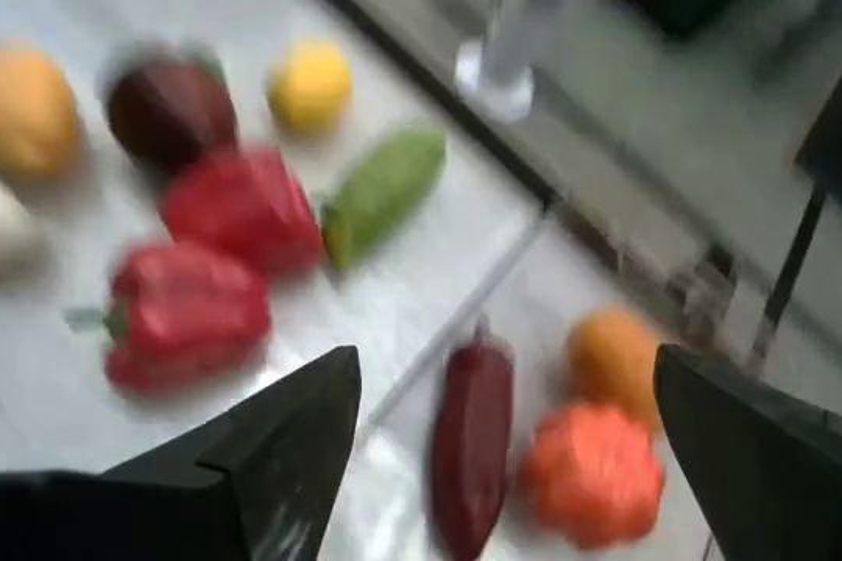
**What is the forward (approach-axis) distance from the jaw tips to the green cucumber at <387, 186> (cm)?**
23.0cm

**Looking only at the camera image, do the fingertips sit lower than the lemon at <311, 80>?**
yes

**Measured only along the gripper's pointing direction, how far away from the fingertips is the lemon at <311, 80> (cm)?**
27.5cm

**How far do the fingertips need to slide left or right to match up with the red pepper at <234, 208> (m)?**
left by 0.134m

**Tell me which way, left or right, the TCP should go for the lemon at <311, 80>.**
left

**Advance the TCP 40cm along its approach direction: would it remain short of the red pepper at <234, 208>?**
no

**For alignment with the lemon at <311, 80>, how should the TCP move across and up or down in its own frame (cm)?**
left by 11.5cm; up by 6.6cm

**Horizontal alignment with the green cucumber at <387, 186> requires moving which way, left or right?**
left

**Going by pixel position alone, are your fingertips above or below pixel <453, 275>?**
below

